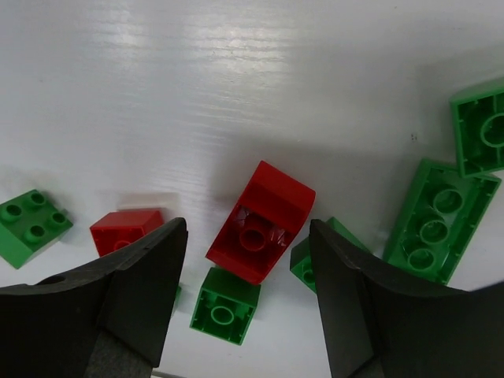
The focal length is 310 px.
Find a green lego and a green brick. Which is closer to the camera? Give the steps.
Green lego: at (32, 222), depth: about 16.9 cm
Green brick: at (445, 205), depth: about 14.0 cm
Compare the depths: 14.0 < 16.9
Closer: green brick
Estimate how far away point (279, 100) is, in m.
0.144
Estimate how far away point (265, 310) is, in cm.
19.1
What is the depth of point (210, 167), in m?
0.161
